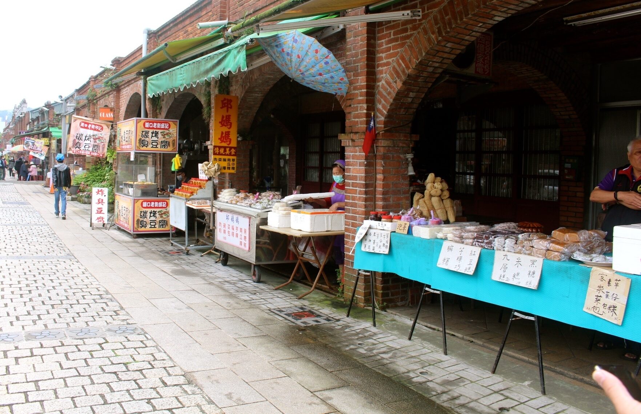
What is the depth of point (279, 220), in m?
7.523
